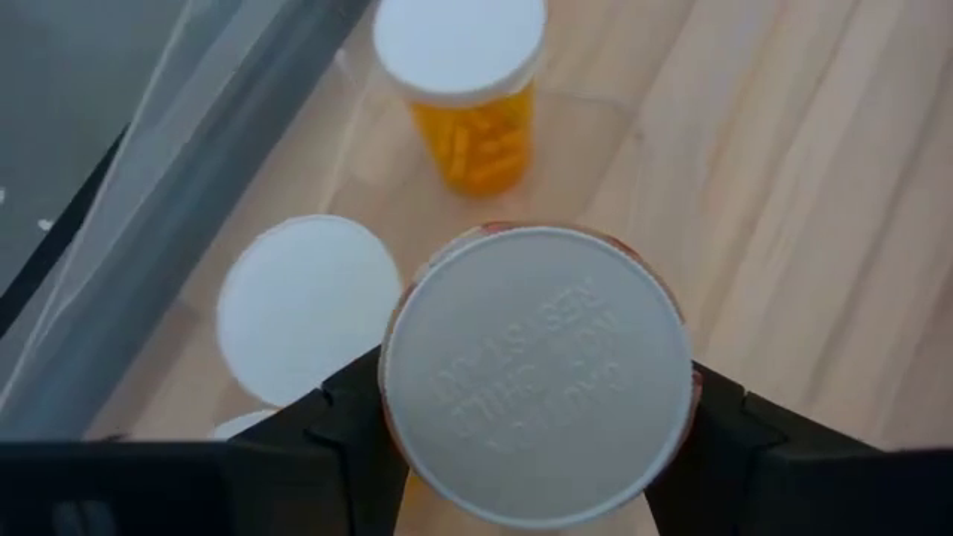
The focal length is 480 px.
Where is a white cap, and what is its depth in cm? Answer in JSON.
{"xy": [536, 374], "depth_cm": 6.1}
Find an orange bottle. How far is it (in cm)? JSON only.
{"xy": [463, 90], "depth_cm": 11.2}
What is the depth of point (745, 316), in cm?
16.2
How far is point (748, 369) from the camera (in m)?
0.158
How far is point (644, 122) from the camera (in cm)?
18.0
